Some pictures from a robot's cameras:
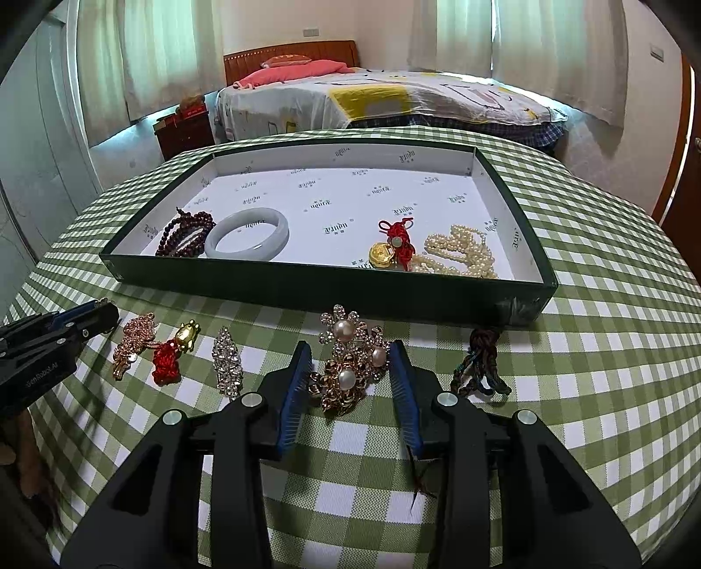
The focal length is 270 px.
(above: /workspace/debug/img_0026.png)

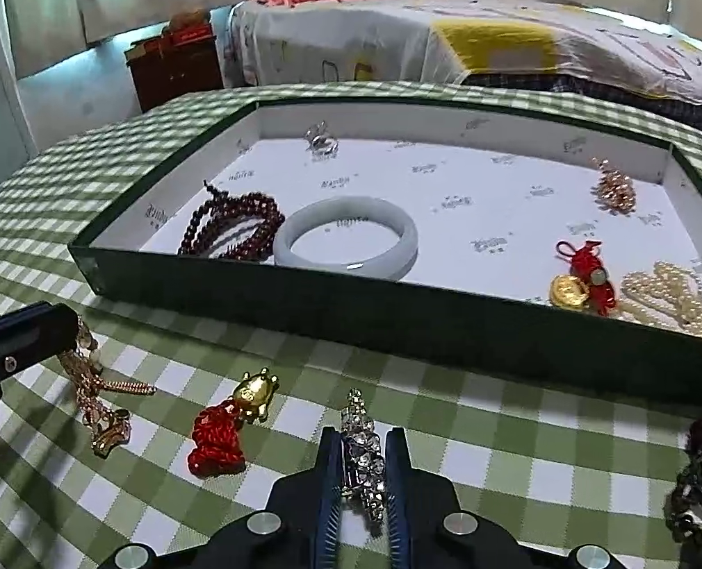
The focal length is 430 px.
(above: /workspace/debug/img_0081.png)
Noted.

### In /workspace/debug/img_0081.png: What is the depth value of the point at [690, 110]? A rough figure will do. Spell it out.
seven hundred thirty-two millimetres

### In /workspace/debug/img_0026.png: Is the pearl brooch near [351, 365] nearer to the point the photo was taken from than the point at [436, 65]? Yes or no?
yes

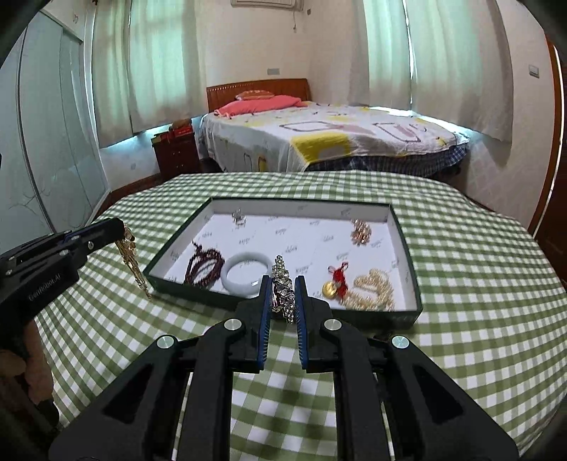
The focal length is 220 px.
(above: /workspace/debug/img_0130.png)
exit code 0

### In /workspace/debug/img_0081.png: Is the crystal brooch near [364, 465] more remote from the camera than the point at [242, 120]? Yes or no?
no

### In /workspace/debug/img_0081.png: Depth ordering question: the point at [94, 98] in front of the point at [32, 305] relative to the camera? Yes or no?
no

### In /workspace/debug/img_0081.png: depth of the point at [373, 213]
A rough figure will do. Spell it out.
two hundred twenty-seven millimetres

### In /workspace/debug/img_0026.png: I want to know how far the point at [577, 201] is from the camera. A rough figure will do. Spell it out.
two hundred fifty millimetres

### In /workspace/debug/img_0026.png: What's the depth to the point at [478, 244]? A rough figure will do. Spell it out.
one hundred sixty-eight millimetres

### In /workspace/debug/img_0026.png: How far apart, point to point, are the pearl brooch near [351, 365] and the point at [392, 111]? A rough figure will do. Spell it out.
six hundred fifty-four millimetres

